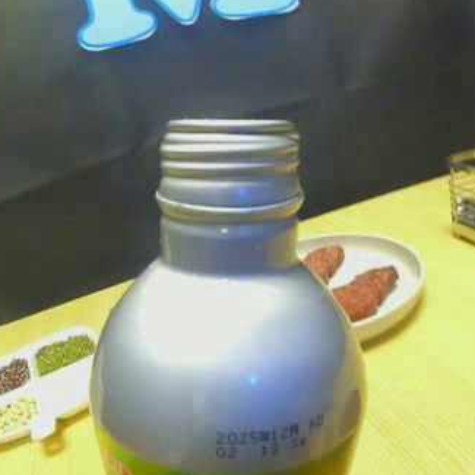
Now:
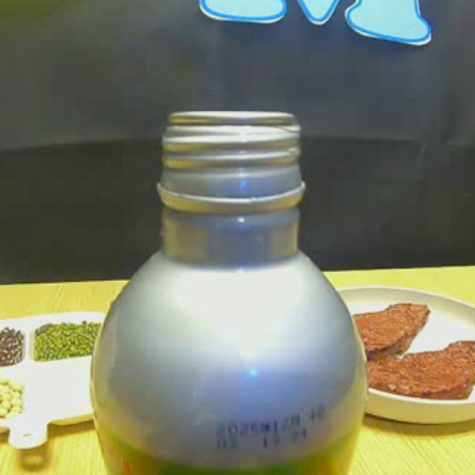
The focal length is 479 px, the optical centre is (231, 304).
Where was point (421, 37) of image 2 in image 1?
[289, 3]
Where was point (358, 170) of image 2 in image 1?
hidden
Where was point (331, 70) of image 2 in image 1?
[216, 60]
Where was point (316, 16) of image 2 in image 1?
[186, 18]
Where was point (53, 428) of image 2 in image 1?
[61, 421]
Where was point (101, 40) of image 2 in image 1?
[6, 100]
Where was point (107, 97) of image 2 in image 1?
[29, 146]
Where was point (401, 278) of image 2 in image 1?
[318, 226]
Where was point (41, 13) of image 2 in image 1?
out of view
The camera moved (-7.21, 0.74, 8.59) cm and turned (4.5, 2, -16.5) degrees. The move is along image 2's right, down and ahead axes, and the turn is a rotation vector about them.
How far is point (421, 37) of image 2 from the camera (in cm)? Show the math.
Same point in image 1: (289, 3)
Lens distortion: too large to triangulate
Depth ≈ 53.9 cm
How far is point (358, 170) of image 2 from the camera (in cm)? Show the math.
Same point in image 1: hidden, so can't triangulate
Depth ≈ 59.8 cm
